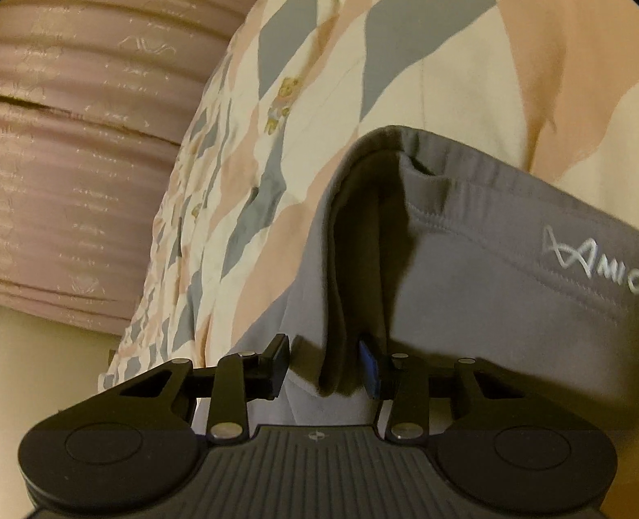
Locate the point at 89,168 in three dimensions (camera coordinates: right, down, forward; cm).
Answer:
(-136.3, -56.0, 138.6)

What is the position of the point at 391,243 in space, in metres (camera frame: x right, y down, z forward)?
(0.034, -0.008, 0.143)

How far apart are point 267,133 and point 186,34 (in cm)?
158.0

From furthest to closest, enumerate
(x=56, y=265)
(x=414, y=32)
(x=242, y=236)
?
(x=56, y=265) > (x=242, y=236) > (x=414, y=32)

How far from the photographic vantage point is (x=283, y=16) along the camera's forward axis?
1.171 feet

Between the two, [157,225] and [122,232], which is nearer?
[157,225]

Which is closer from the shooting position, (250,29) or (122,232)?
(250,29)

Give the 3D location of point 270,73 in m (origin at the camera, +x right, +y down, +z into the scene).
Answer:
(-0.070, -0.266, 0.376)

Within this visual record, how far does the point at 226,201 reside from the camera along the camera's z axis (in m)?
0.444

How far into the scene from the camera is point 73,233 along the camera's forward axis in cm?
150.4

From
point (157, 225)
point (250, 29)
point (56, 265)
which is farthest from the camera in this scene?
point (56, 265)

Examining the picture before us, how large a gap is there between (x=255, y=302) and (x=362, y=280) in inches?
5.71

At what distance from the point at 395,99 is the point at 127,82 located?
5.883 ft

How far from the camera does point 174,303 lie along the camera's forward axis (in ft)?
2.020

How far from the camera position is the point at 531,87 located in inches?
4.24

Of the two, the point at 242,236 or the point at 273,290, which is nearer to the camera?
the point at 273,290

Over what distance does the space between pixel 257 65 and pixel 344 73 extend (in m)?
0.247

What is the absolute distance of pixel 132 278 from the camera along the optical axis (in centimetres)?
185.1

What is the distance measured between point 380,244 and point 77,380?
2.234 meters

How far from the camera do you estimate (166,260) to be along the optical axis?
2.696 feet

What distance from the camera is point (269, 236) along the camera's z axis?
0.937ft

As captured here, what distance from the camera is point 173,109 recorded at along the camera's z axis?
146.7 cm

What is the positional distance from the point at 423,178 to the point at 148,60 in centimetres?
185.0
